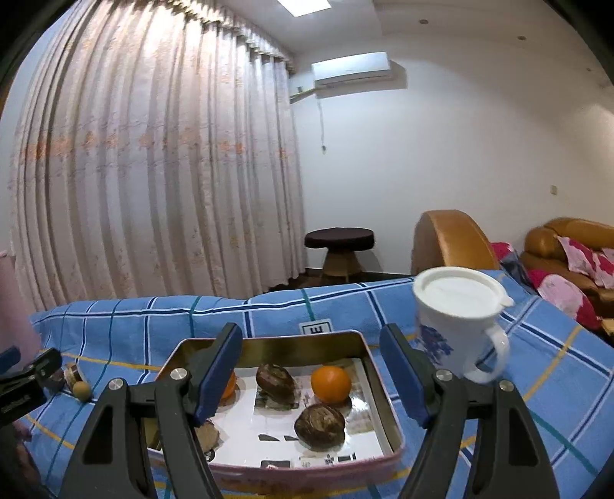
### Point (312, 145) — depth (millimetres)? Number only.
2283

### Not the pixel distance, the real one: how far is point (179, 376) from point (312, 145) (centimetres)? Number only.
257.4

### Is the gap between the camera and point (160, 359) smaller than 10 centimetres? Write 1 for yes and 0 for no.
0

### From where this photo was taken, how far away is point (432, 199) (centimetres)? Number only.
201.8

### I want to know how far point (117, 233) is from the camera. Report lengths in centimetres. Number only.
86.0

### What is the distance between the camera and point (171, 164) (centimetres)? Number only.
109.6

